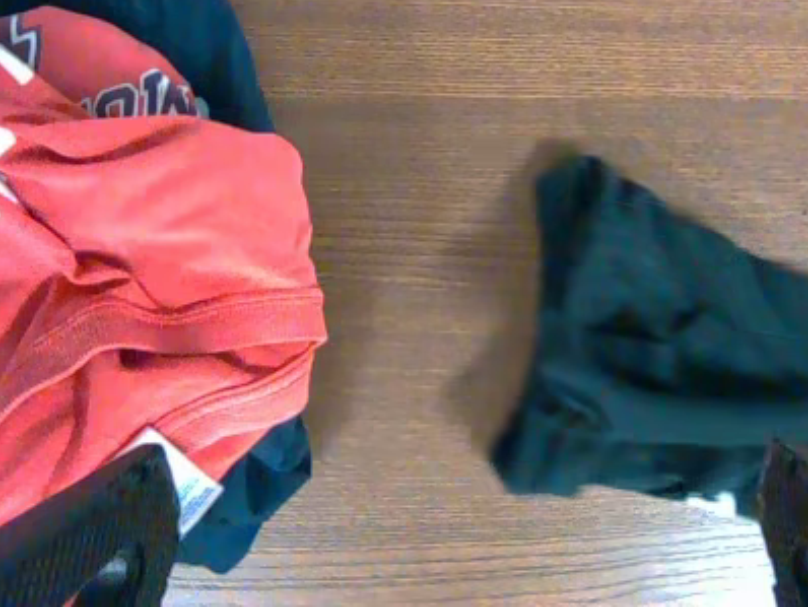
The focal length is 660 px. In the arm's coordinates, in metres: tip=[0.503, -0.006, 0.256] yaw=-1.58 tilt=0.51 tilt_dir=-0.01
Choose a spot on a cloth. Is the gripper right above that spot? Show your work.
Cloth: at (17, 212)
Spot straight below the gripper: (469, 330)
Offset right in the picture ≈ -0.167 m
Offset up in the picture ≈ 0.050 m
Picture right, in the arm's axes = (cos(yaw), sin(yaw)) = (cos(-1.58), sin(-1.58)) = (-0.009, -1.000)
Picture up, in the arm's axes = (-sin(yaw), cos(yaw)) = (1.000, -0.009)
Move = offset right × picture right + offset up × picture up = -0.167 × (-0.009, -1.000) + 0.050 × (1.000, -0.009) = (0.052, 0.167) m
New position = tip + move = (0.503, -0.006) + (0.052, 0.167) = (0.555, 0.161) m
Length of the move = √(0.052² + 0.167²) = 0.175 m
Lined up (within 0.02 m)? 0.175 ≥ 0.02, so no
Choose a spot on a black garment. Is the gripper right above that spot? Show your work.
Black garment: at (707, 354)
Spot straight below the gripper: (469, 330)
Offset right in the picture ≈ 0.127 m
Offset up in the picture ≈ -0.011 m
Picture right, in the arm's axes = (cos(yaw), sin(yaw)) = (cos(-1.58), sin(-1.58)) = (-0.009, -1.000)
Picture up, in the arm's axes = (-sin(yaw), cos(yaw)) = (1.000, -0.009)
Move = offset right × picture right + offset up × picture up = 0.127 × (-0.009, -1.000) + (-0.011) × (1.000, -0.009) = (-0.012, -0.127) m
New position = tip + move = (0.503, -0.006) + (-0.012, -0.127) = (0.491, -0.133) m
Length of the move = √((-0.012)² + (-0.127)²) = 0.128 m
Lined up (within 0.02 m)? 0.128 ≥ 0.02, so no
